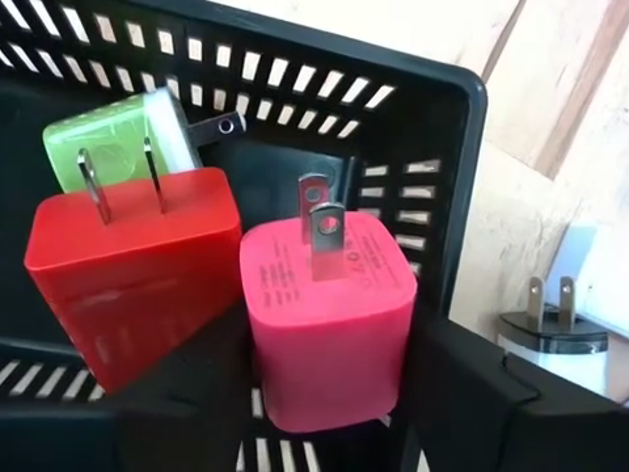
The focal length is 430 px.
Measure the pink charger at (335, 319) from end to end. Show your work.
Real size: about 5.5 cm
Opposite edges: (309, 175), (355, 422)
Size in pixels = sqrt((355 - 309)^2 + (422 - 175)^2) = 251 px
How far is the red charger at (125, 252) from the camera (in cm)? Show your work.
Real size: about 4.7 cm
Opposite edges: (48, 303), (227, 186)
Size in pixels = sqrt((227 - 48)^2 + (303 - 186)^2) = 214 px
Depth = focal length * real size / size in pixels = 430 * 4.7 / 214 = 9.4 cm
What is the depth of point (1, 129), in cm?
13.2
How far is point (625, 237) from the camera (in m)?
0.157
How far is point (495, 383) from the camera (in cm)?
6.4
